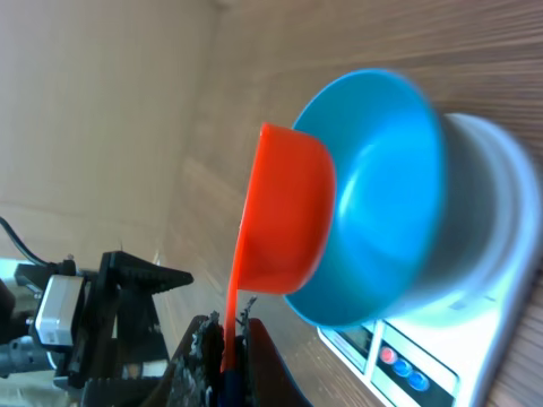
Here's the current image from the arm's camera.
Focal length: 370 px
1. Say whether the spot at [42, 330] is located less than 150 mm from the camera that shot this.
No.
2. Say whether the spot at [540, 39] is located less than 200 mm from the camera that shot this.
No.
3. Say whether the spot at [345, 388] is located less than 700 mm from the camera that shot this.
Yes.
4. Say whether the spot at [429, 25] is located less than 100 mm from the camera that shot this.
No.
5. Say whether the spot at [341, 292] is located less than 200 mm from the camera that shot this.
No.
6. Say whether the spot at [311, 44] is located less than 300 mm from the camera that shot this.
No.
